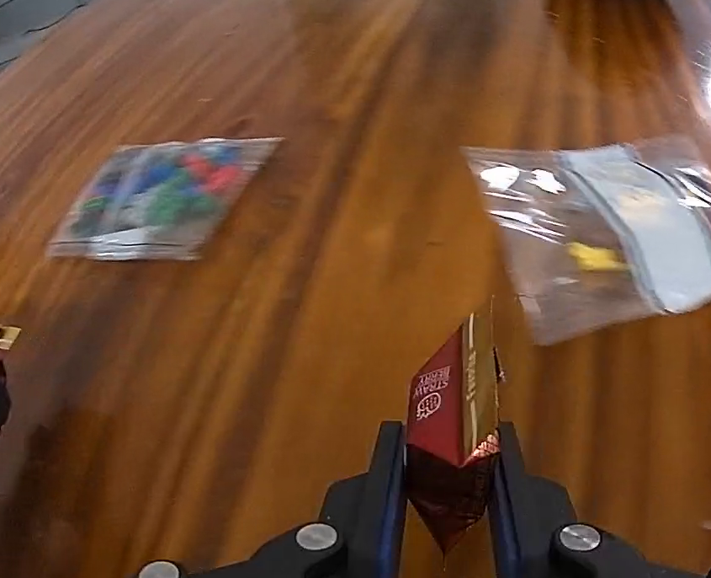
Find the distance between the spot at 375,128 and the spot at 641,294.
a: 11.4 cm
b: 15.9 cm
b
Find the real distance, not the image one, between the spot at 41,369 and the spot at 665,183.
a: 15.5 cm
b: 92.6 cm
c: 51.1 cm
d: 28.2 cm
d
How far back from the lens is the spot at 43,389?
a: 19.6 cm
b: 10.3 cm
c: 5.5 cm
a
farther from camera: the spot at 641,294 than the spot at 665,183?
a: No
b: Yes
a
